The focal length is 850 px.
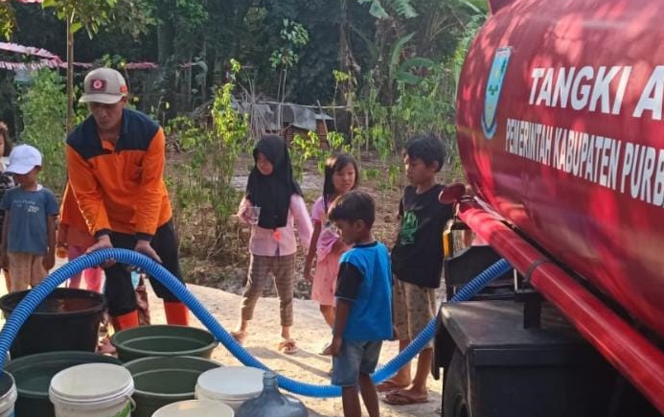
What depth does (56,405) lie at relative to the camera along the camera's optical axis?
3928 millimetres

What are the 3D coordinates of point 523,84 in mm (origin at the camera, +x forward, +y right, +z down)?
(2880, 657, -423)

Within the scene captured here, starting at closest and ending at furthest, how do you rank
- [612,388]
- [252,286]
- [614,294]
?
[614,294] < [612,388] < [252,286]

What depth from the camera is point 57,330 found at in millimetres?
4644

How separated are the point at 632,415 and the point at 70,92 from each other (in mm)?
8061

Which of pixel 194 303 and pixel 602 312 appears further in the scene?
pixel 194 303

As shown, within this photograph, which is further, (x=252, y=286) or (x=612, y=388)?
(x=252, y=286)

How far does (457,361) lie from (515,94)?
3.43ft

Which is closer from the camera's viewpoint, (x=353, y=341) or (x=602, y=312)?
(x=602, y=312)

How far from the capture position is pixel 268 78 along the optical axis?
68.6ft

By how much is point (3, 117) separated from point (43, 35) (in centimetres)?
212

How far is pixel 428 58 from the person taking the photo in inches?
746

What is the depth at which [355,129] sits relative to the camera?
11242mm

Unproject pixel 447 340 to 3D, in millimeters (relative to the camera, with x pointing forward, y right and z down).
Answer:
(3476, 471, 533)

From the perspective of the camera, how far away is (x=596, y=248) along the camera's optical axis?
2.21 m

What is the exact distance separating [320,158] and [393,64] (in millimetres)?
6693

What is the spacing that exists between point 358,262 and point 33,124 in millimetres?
9066

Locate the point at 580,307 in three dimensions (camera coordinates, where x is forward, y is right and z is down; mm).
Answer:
(2338, 682, 270)

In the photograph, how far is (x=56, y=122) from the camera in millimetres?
11082

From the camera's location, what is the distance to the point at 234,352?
4635 millimetres

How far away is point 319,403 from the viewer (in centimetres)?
508

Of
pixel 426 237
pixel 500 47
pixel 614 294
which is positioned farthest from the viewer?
pixel 426 237

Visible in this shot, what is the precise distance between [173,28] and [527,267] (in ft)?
59.9
